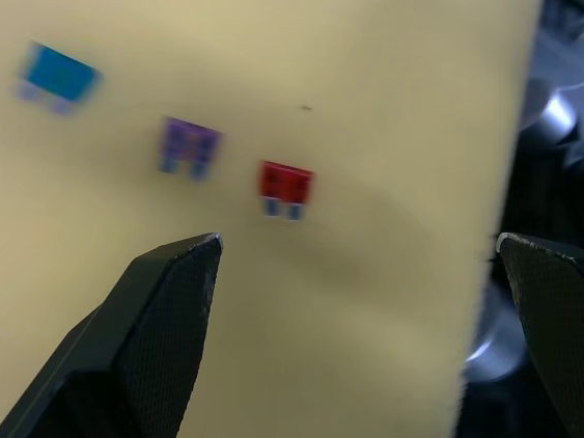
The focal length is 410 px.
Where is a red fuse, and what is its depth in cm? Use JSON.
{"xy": [283, 186], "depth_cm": 14.6}
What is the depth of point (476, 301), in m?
0.16
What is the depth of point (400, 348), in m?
0.14
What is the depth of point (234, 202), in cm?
13.9
